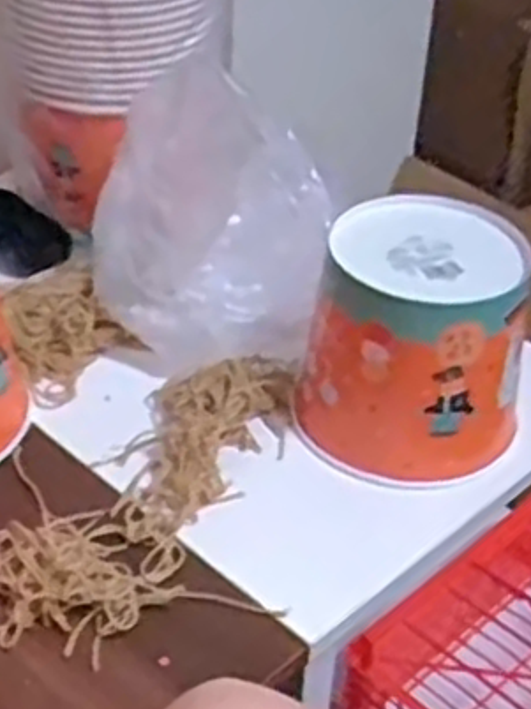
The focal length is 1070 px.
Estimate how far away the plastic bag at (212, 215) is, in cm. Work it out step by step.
Edge pixels: (198, 54), (198, 368)
Real size ≈ 22.3 cm
Apparent size = 368 − 54 = 314 px
Distance = focal length × real size ÷ apparent size = 1070 × 22.3 ÷ 314 = 76.0 cm
